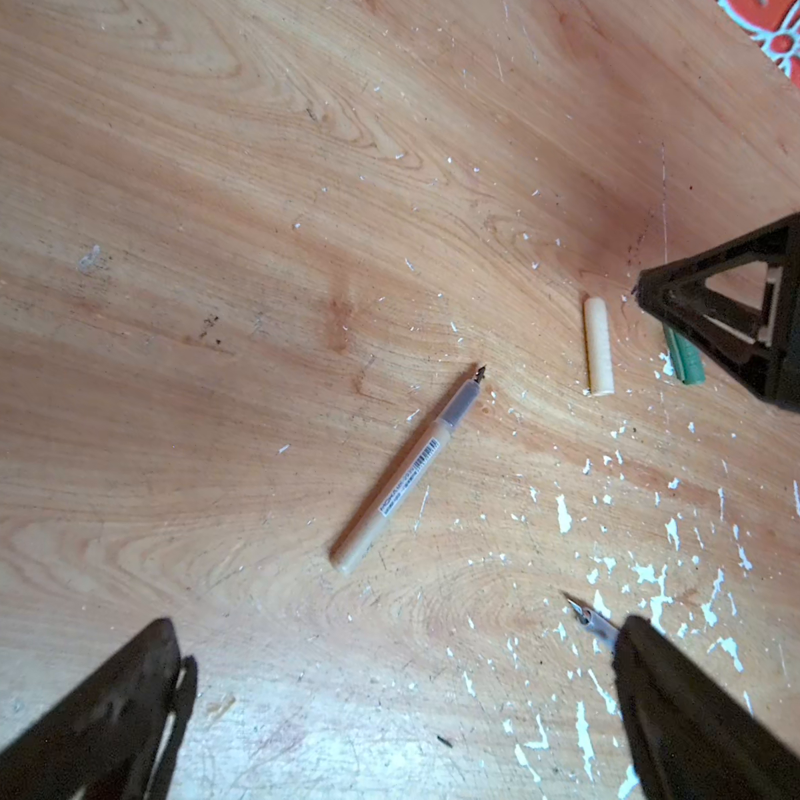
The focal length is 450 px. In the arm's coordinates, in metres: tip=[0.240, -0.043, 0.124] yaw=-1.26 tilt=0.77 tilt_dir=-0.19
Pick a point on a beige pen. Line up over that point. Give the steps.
Beige pen: pixel (404, 471)
Going straight down, the gripper lands at: (281, 558)
Gap right in the image ≈ 0.054 m
Gap up in the image ≈ 0.035 m
Image right, in the arm's axes = (cos(yaw), sin(yaw)) = (cos(-1.26), sin(-1.26)) = (0.306, -0.952)
Image up, in the arm's axes = (-sin(yaw), cos(yaw)) = (0.952, 0.306)
Move = gap right × image right + gap up × image up = 0.054 × (0.306, -0.952) + 0.035 × (0.952, 0.306) = (0.050, -0.041) m
New position = tip + move = (0.240, -0.043) + (0.050, -0.041) = (0.290, -0.084) m
Distance to move = √(0.050² + (-0.041)²) = 0.065 m
Lined up before the move (within 0.02 m)? 0.065 ≥ 0.02, so no
